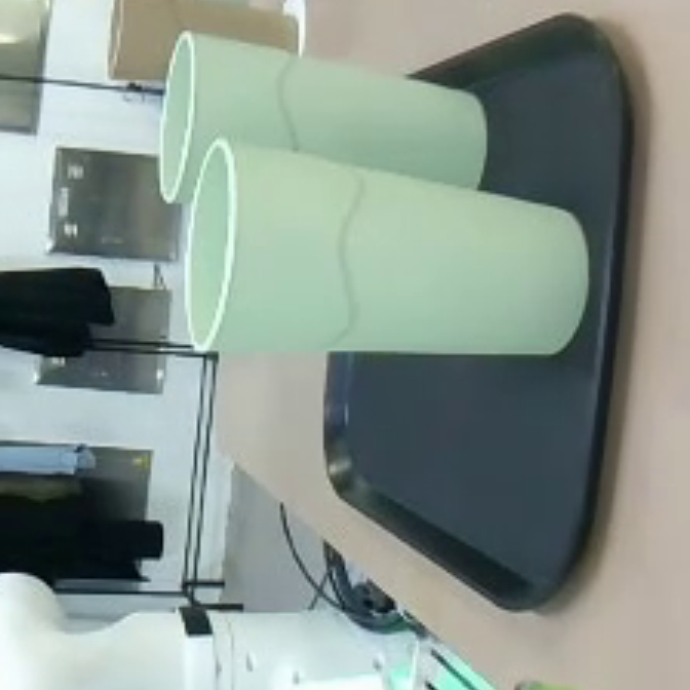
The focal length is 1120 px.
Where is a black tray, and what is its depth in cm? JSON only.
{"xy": [466, 454], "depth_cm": 56.0}
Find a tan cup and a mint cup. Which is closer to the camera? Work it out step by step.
Tan cup: at (130, 66), depth ≈ 92.4 cm
Mint cup: at (315, 254), depth ≈ 41.6 cm
Depths: 41.6 < 92.4
Closer: mint cup
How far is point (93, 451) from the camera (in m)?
4.162
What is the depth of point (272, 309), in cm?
42.1
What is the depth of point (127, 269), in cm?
431.7
